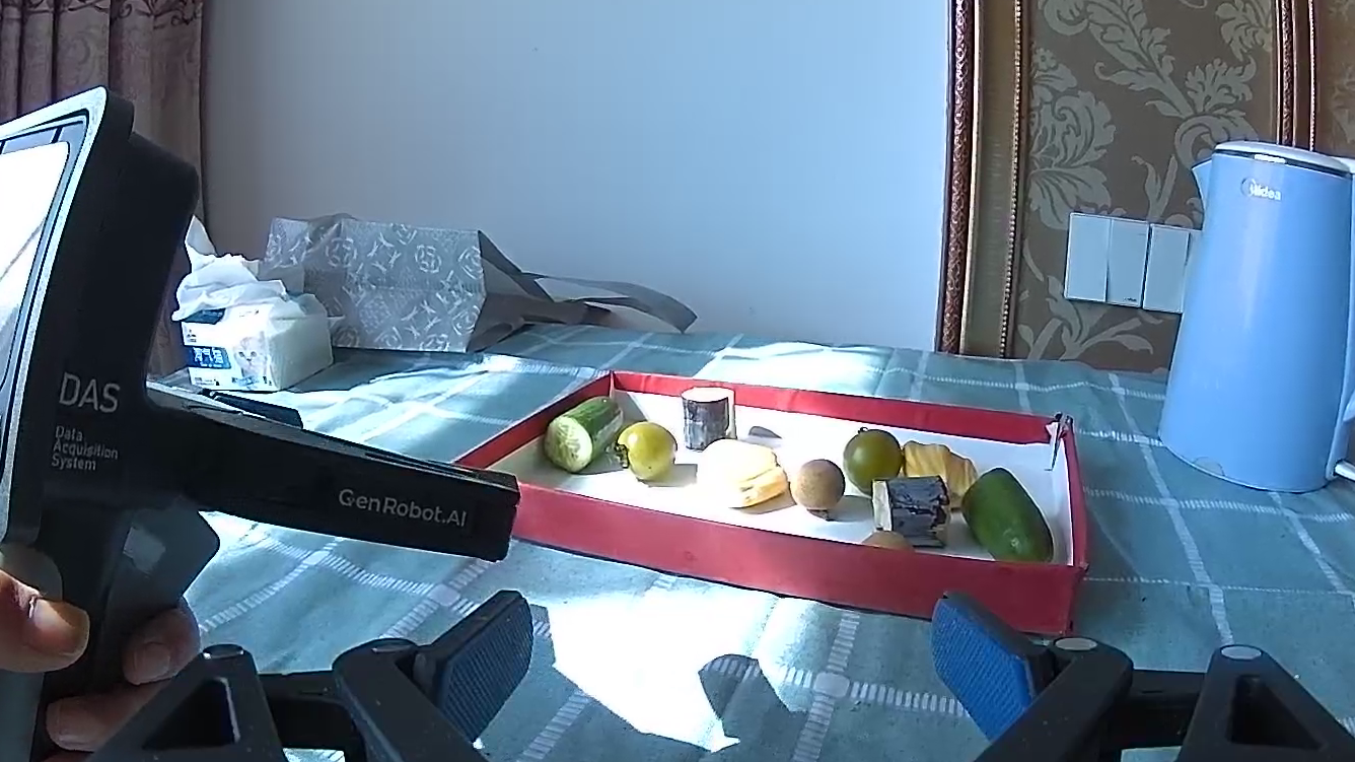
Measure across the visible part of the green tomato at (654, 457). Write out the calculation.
Actual span ≈ 3.7 cm
Opposite edges: (626, 426), (670, 474)
Span in pixels = √((670 − 626)² + (474 − 426)²) = 65 px
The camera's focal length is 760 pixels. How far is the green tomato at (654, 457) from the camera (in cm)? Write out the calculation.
Distance from the camera = focal length × actual span / span in pixels = 760 × 3.7 / 65 = 43.3 cm
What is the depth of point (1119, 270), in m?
0.703
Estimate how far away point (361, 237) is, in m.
0.683
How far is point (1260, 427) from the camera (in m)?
0.427
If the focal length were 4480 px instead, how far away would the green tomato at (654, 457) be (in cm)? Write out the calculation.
Distance from the camera = focal length × actual span / span in pixels = 4480 × 3.7 / 65 = 255.0 cm
